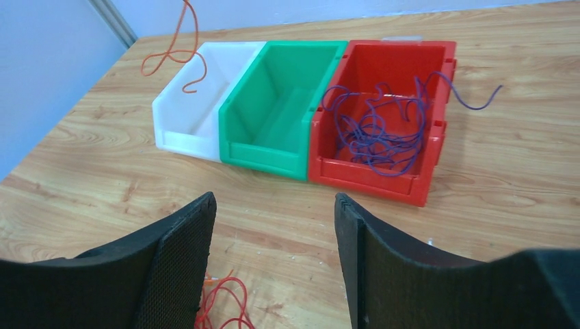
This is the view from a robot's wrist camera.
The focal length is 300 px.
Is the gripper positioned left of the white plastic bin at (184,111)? no
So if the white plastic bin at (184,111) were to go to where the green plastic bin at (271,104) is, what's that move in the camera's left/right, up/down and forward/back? right: 5.3 in, up: 0.3 in, back: 0.5 in
